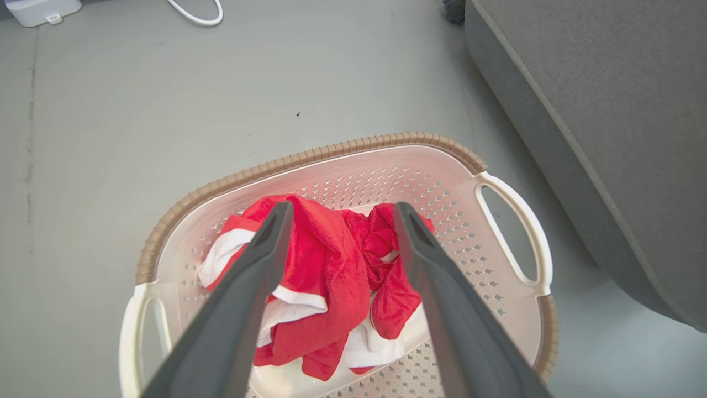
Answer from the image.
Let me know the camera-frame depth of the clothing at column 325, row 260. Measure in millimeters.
Looks like 226 mm.
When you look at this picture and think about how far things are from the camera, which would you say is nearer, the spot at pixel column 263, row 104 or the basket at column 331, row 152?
Pretty sure it's the basket at column 331, row 152.
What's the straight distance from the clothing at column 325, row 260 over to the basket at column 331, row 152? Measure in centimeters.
~9 cm
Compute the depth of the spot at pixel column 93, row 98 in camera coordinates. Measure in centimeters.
Estimated at 37 cm.
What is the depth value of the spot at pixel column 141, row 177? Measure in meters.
0.34 m, roughly.
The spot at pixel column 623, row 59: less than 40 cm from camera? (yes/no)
Yes
